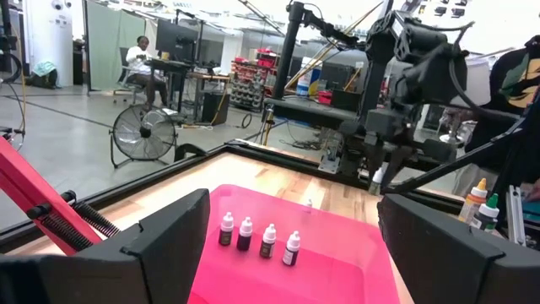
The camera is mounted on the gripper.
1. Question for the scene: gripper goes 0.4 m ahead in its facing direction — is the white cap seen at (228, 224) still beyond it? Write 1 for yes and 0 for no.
0
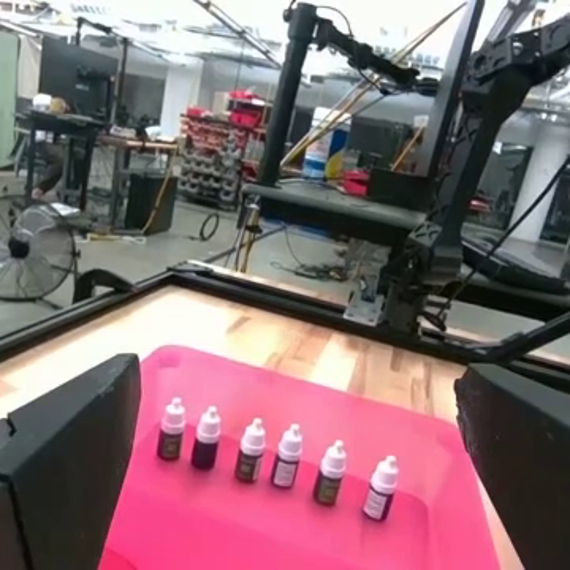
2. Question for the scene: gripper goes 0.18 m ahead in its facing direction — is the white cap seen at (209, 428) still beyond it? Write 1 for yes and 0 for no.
1
